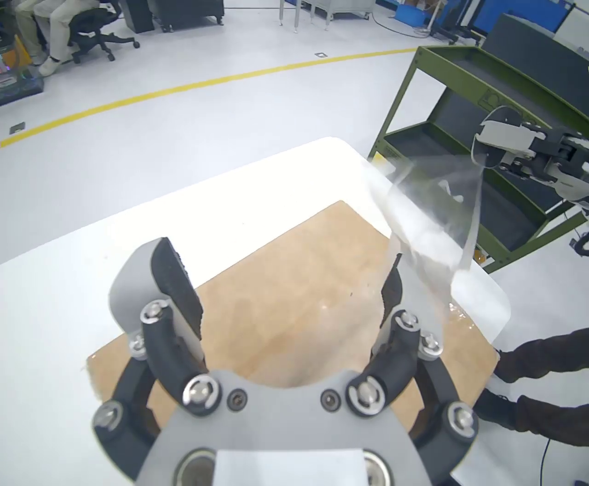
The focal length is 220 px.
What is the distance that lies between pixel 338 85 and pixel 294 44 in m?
0.993

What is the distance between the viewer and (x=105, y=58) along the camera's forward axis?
6.289 feet

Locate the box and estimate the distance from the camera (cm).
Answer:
(285, 331), 20.3 cm

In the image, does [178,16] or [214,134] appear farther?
[178,16]

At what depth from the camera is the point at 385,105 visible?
78.23 inches

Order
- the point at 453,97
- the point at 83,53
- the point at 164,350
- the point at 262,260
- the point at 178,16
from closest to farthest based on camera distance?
1. the point at 164,350
2. the point at 262,260
3. the point at 453,97
4. the point at 83,53
5. the point at 178,16

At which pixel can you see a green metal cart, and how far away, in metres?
(461,91), 0.591 metres

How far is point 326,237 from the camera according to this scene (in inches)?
9.97

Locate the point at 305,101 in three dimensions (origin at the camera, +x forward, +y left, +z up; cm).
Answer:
(186.5, -16.4, 123.3)

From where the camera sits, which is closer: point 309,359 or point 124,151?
point 309,359

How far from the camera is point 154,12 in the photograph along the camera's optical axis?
224.5 cm

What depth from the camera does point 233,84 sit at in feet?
6.160

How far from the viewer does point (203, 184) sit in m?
0.488

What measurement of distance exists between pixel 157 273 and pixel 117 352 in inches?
6.17

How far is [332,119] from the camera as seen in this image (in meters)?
1.778

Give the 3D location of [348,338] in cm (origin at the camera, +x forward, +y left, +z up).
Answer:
(20.1, -5.6, -8.7)

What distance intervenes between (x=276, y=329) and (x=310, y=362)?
1.61 inches

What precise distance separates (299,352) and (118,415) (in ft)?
0.496

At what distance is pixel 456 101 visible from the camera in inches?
35.18
